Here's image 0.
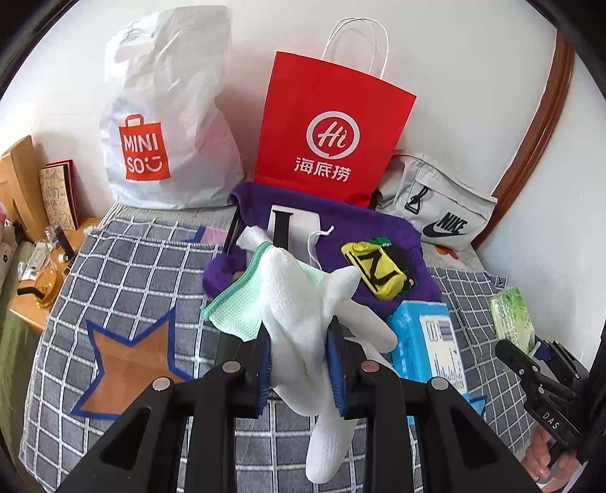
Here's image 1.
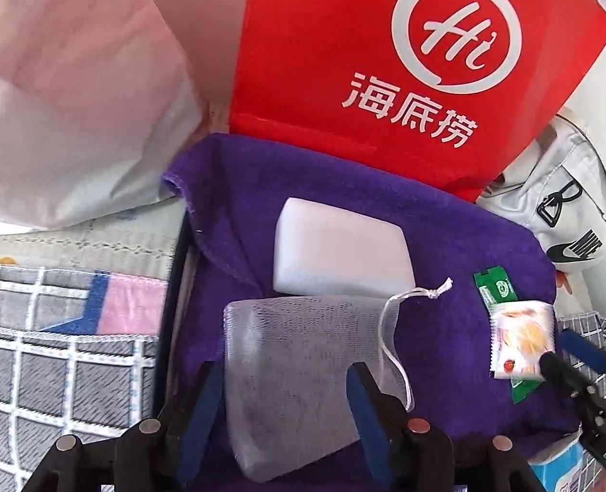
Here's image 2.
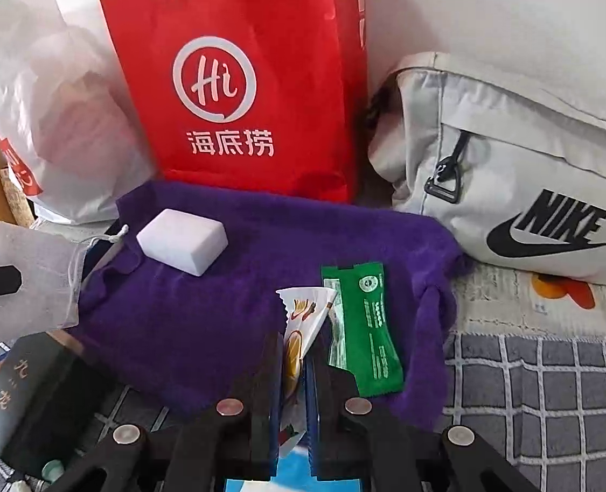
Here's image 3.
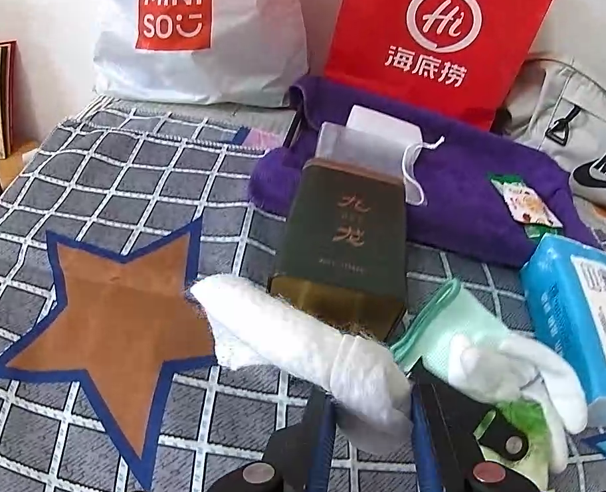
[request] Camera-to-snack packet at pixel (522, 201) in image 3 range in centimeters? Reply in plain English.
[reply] The snack packet at pixel (522, 201) in image 3 has a depth from the camera of 41.4 cm.
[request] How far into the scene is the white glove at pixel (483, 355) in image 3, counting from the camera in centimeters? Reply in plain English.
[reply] From where the picture was taken, the white glove at pixel (483, 355) in image 3 is about 22.0 cm away.
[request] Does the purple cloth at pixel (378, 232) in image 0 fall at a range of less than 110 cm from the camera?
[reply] yes
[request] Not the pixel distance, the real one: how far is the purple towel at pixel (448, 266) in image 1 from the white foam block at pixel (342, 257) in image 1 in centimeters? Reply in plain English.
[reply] The Euclidean distance from the purple towel at pixel (448, 266) in image 1 to the white foam block at pixel (342, 257) in image 1 measures 12.0 cm.
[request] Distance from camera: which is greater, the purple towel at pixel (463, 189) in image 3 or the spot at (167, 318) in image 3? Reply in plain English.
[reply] Of the purple towel at pixel (463, 189) in image 3 and the spot at (167, 318) in image 3, the more remote from the camera is the purple towel at pixel (463, 189) in image 3.
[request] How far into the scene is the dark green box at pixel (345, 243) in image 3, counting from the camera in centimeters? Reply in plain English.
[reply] From the lens, the dark green box at pixel (345, 243) in image 3 is about 24.4 cm away.
